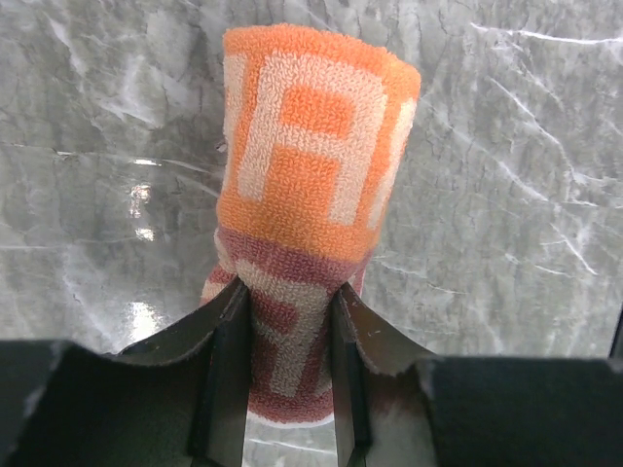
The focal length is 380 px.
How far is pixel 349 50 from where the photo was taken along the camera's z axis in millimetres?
96

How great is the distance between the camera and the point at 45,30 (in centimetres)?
12.9

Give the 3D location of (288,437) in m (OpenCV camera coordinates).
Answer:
(-0.011, 0.101, 0.190)

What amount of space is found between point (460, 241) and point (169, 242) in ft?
0.46

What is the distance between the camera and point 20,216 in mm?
137

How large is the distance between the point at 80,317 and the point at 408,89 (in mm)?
147

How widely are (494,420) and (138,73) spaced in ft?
0.50

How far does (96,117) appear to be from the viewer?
138 mm

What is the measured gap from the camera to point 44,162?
13.6cm

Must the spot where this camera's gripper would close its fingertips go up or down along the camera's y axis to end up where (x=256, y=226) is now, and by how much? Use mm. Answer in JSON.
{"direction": "up", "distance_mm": 21}

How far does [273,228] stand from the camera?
11.0cm

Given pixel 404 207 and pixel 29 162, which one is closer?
pixel 29 162

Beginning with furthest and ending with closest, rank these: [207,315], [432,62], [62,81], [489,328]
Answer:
[489,328] → [432,62] → [62,81] → [207,315]

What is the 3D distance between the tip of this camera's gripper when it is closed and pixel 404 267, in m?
0.07

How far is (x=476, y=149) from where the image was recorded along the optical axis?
0.19 m

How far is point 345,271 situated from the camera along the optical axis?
0.392 ft

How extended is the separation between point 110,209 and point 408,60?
13.9 centimetres

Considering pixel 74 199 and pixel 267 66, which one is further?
pixel 74 199

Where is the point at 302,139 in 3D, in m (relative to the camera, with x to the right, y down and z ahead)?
(-0.002, -0.026, 0.102)

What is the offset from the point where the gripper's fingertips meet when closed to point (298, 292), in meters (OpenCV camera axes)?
(0.002, 0.000, -0.033)

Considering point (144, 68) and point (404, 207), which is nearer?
point (144, 68)

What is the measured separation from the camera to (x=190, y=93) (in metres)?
0.14

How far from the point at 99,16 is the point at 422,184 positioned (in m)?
0.15

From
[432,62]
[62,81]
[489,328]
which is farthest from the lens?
[489,328]

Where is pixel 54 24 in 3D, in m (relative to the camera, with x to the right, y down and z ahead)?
(-0.087, -0.072, 0.129)

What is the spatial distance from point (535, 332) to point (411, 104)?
181 millimetres

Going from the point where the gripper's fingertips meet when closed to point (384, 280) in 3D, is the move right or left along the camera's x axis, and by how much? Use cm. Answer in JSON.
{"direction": "right", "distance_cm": 4.2}
